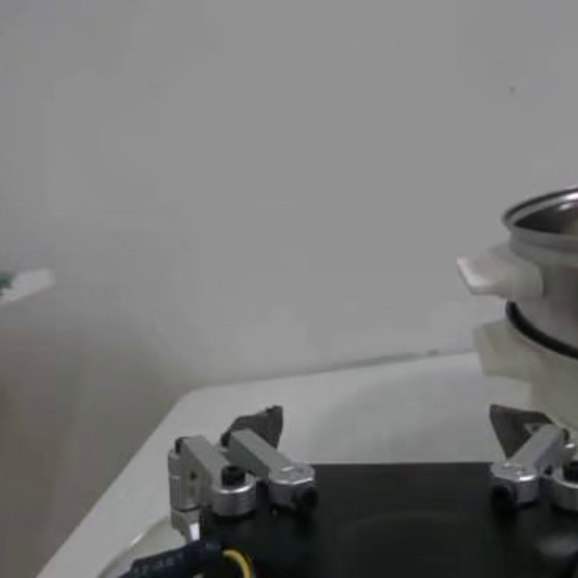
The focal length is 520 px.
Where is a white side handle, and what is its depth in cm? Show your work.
Location: (498, 274)
Edges: (465, 284), (535, 267)
Apparent size = √((535 - 465)² + (284 - 267)²) = 72 px
Actual size ≈ 4.4 cm
Depth = focal length · actual size / apparent size = 520 · 4.4 / 72 = 31.8 cm
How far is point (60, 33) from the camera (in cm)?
61.8
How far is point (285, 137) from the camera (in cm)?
63.9
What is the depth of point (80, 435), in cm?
77.7
